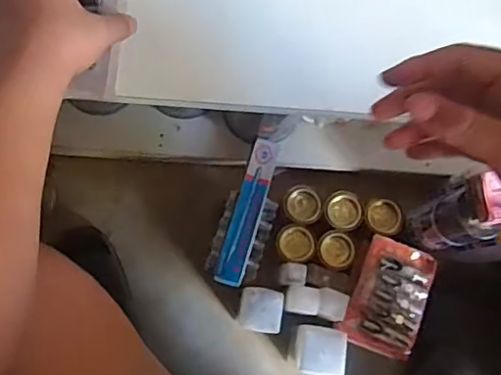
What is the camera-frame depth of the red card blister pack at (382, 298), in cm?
74.2
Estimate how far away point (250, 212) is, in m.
0.747
